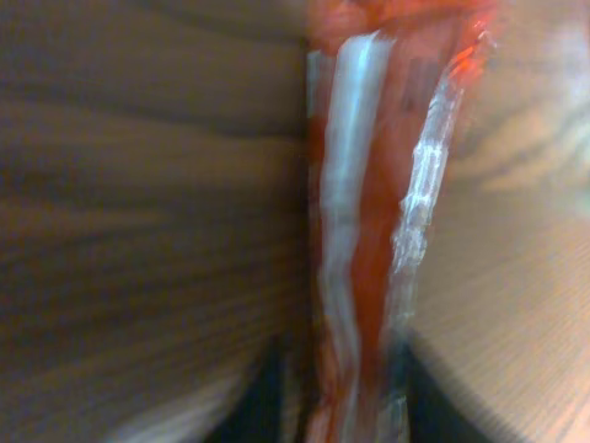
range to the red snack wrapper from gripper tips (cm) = 9.2
